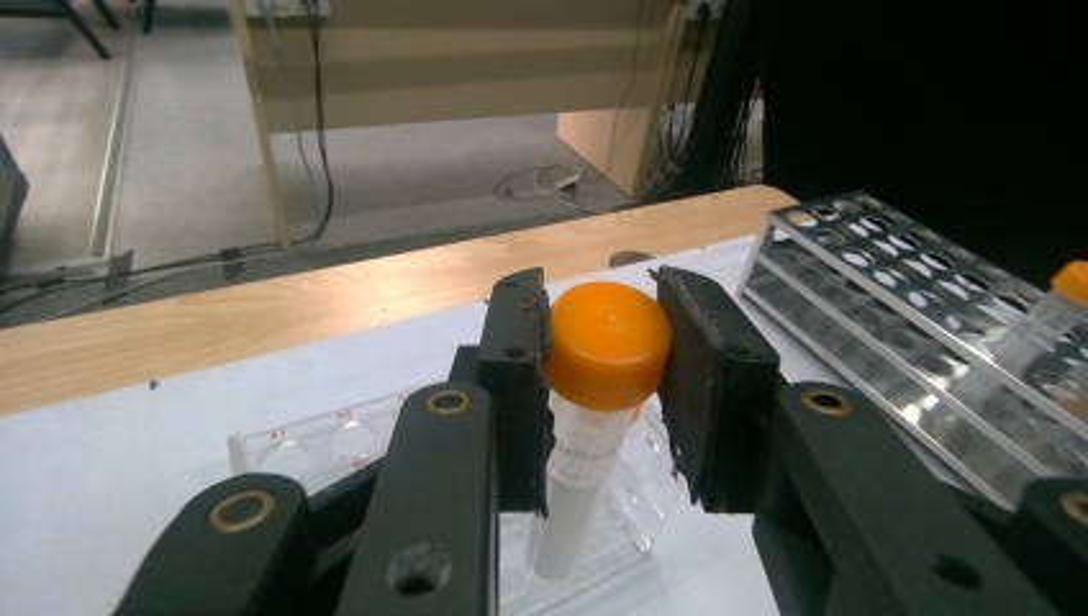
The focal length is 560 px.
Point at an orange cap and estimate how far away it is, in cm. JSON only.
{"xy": [609, 324], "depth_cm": 10.2}
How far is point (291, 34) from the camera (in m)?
1.205
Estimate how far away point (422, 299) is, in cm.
41.0
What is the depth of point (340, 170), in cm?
190.4
